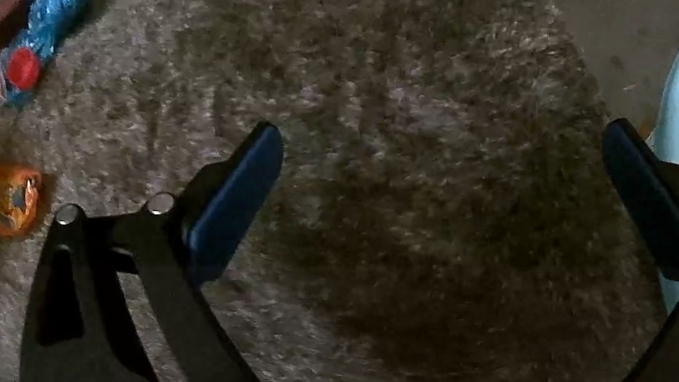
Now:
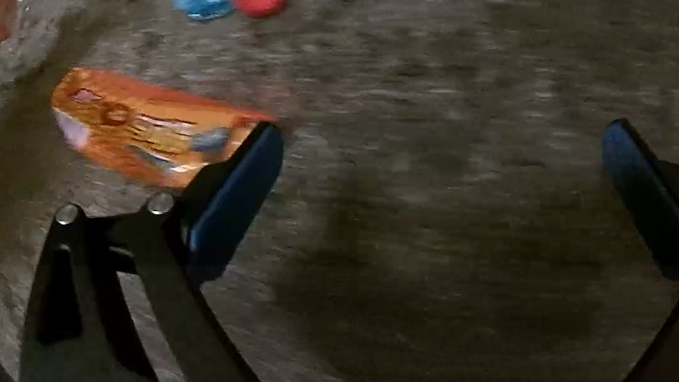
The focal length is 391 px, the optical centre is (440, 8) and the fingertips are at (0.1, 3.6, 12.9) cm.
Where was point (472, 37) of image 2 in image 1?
[161, 70]
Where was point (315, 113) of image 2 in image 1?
[68, 162]
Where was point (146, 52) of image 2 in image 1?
out of view
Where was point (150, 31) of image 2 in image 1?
out of view
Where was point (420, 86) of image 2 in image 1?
[123, 125]
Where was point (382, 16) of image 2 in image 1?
[107, 68]
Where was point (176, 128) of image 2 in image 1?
[8, 192]
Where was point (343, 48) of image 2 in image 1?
[82, 104]
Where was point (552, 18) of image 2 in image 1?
[224, 33]
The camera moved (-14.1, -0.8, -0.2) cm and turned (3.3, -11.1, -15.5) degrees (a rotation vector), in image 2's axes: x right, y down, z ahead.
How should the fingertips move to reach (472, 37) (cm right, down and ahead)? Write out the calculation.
Same point in image 1: (161, 70)
Lens distortion: too large to triangulate
Depth ≈ 20.0 cm
Right of the camera = (x − centre x) × depth ÷ focal length = (472 − 440) × 20.0 ÷ 391 = 1.6 cm
Down from the camera = (y − centre y) × depth ÷ focal length = (37 − 8) × 20.0 ÷ 391 = 1.5 cm
Offset = (right, down, depth) − fingertips = (1.6, 1.5, 20.0) − (0.1, 3.6, 12.9) = (1.5, -2.1, 7.1) cm
Is that point where the fingertips would close? no
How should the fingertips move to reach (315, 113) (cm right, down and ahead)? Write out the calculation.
Same point in image 1: (68, 162)
Lens distortion: too large to triangulate
Depth ≈ 16.6 cm
Right of the camera ≈ -5.7 cm
Down from the camera ≈ 4.8 cm
Offset = (right, down, depth) − fingertips = (-5.7, 4.8, 16.6) − (0.1, 3.6, 12.9) = (-5.8, 1.2, 3.7) cm
Is that point where the fingertips would close? no
